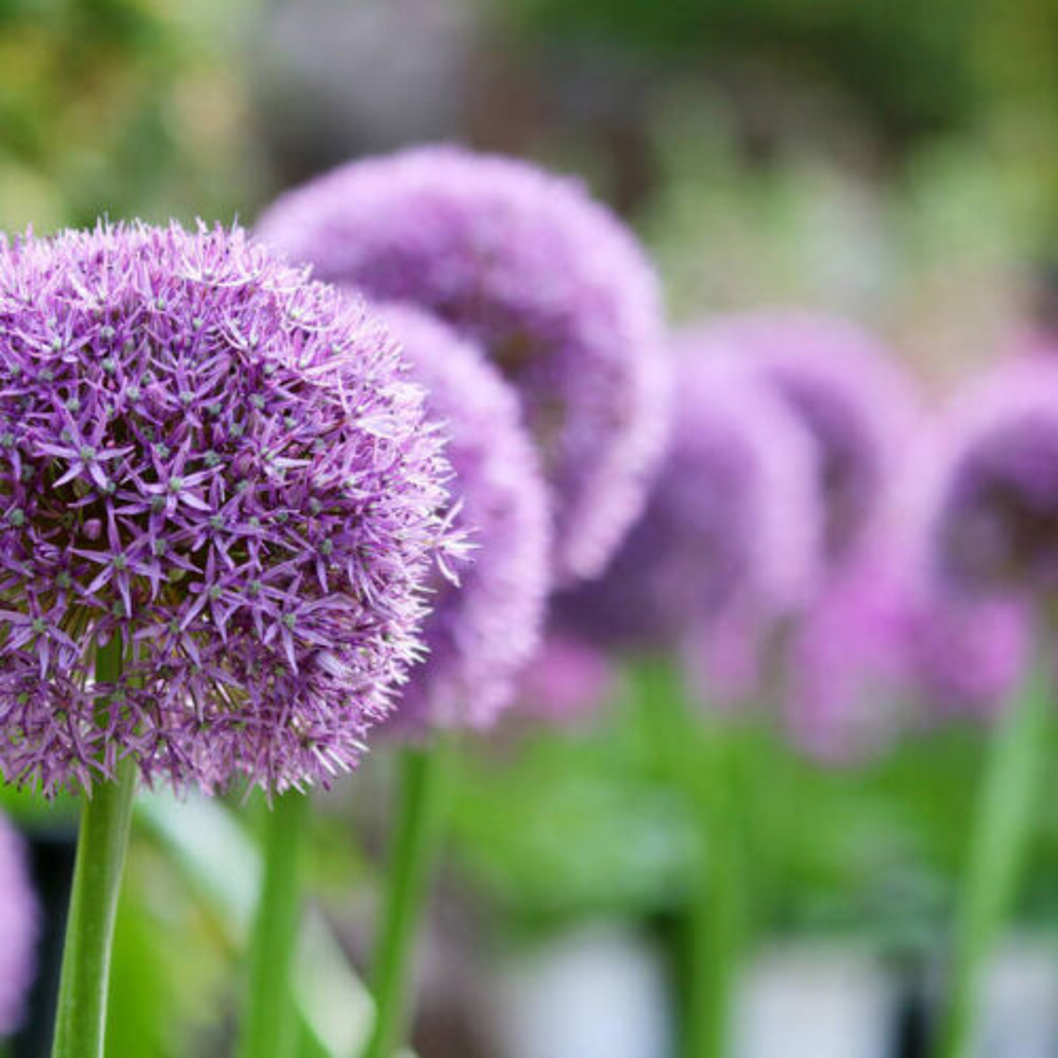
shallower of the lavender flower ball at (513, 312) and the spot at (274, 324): spot at (274, 324)
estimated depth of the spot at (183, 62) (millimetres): 1100
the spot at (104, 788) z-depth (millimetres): 592
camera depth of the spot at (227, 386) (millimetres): 574
